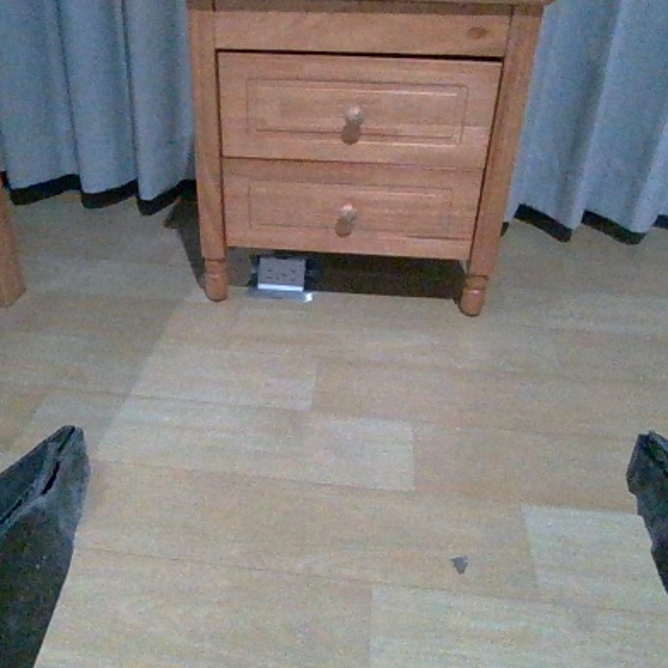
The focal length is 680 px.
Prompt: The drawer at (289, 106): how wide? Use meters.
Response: 0.131 m

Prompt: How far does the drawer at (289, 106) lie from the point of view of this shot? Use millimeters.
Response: 894 mm

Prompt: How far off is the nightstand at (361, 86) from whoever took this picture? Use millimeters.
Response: 875 mm

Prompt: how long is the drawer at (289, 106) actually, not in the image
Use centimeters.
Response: 35.6 cm

